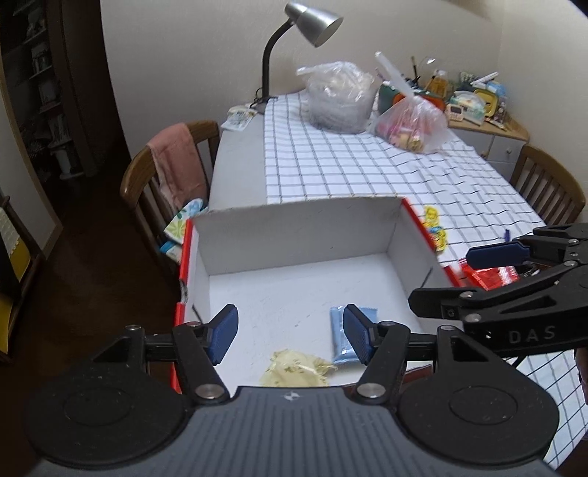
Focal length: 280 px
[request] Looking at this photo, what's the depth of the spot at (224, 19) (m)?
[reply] 0.72 metres from the camera.
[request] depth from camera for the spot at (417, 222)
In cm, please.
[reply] Depth: 31 centimetres.
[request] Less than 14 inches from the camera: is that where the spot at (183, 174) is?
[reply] No.
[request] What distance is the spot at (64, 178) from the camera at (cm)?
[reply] Approximately 211 centimetres.
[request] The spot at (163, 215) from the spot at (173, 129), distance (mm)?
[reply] Around 257 millimetres, point to point.
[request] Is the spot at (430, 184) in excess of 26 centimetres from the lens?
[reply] Yes.
